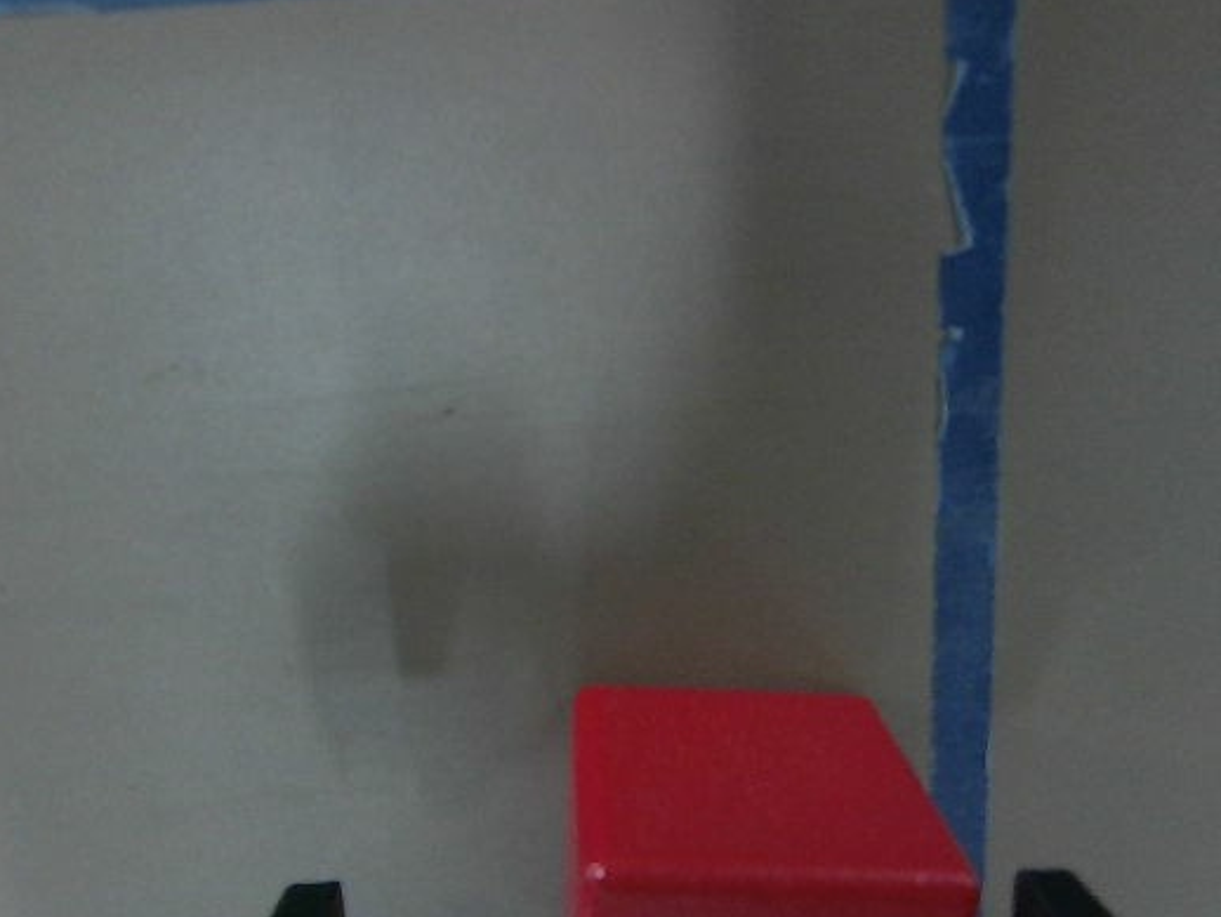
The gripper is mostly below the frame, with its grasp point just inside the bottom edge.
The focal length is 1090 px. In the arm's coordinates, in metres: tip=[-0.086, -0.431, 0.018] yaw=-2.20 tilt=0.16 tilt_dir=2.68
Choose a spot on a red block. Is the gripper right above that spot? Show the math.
Red block: at (776, 892)
Going straight down, the gripper lands at: (671, 900)
Gap right in the picture ≈ 0.012 m
Gap up in the picture ≈ 0.016 m
Picture right, in the arm's axes = (cos(yaw), sin(yaw)) = (cos(-2.20), sin(-2.20)) = (-0.589, -0.808)
Picture up, in the arm's axes = (-sin(yaw), cos(yaw)) = (0.808, -0.589)
Move = gap right * picture right + gap up * picture up = 0.012 * (-0.589, -0.808) + 0.016 * (0.808, -0.589) = (0.006, -0.019) m
Goal = tip + move = (-0.086, -0.431) + (0.006, -0.019) = (-0.080, -0.450) m
Distance to move = sqrt(0.006^2 + (-0.019)^2) = 0.01992 m
Lined up (within 0.02 m)? 0.01992 < 0.02, so yes
